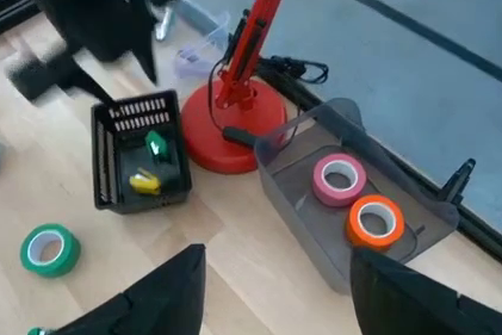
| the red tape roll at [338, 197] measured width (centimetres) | 6.3 |
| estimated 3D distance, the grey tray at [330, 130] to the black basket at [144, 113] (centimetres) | 25.0 |
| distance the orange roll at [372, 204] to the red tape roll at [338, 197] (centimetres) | 4.0 |
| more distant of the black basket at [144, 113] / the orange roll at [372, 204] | black basket |
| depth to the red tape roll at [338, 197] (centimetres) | 45.6 |
